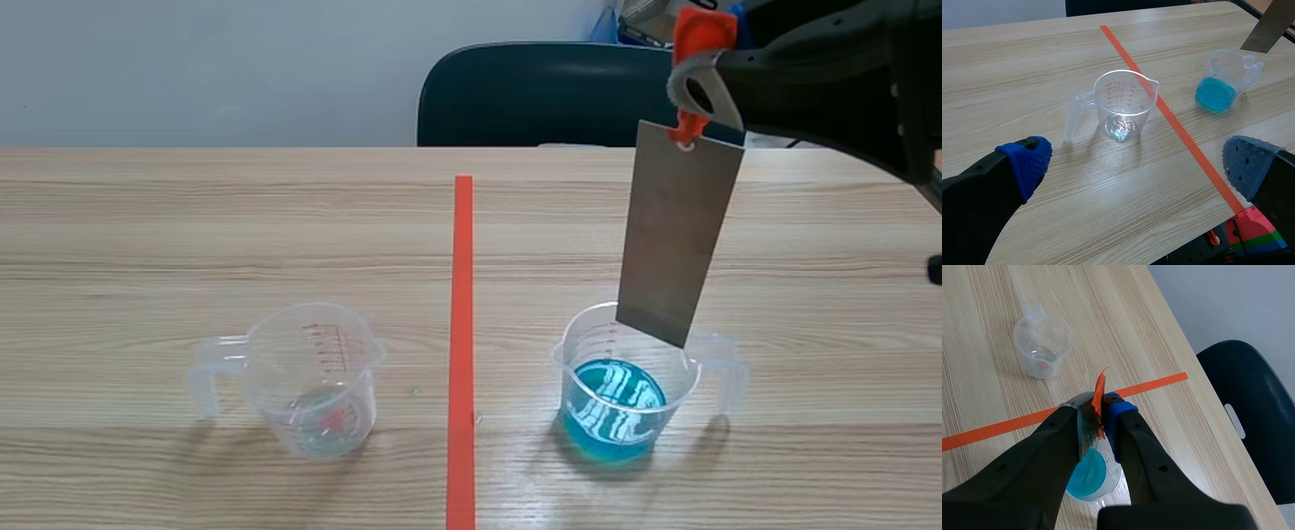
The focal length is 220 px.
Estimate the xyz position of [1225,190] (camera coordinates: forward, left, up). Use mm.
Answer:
(339, -167, -85)

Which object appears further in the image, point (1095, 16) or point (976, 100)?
point (1095, 16)

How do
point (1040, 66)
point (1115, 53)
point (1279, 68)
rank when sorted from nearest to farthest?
1. point (1040, 66)
2. point (1115, 53)
3. point (1279, 68)

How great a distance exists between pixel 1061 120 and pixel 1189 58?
1.171ft

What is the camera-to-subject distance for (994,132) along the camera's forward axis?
353mm

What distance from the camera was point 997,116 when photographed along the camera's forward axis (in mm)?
372

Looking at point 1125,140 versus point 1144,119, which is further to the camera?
point 1125,140

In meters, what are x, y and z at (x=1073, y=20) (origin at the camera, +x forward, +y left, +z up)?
(0.577, 0.123, 0.314)

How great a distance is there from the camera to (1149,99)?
0.341m

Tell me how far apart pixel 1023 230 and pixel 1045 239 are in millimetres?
32

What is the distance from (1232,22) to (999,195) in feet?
2.700

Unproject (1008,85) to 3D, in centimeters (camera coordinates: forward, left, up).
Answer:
(41.5, 21.5, 9.9)

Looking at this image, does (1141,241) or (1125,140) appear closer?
(1141,241)

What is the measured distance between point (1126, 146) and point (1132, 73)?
0.387 feet

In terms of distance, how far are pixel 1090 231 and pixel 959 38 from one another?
0.508 m

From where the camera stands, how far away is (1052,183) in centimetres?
31.7

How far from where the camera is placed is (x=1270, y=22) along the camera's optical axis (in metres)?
0.291

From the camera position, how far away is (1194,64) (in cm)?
52.5

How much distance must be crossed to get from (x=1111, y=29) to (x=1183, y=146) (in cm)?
38.2

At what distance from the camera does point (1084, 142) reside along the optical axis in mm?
363

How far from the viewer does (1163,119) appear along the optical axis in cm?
40.9

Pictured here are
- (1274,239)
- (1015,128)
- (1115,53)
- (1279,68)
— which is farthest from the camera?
(1279,68)

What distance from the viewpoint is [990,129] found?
0.355 metres
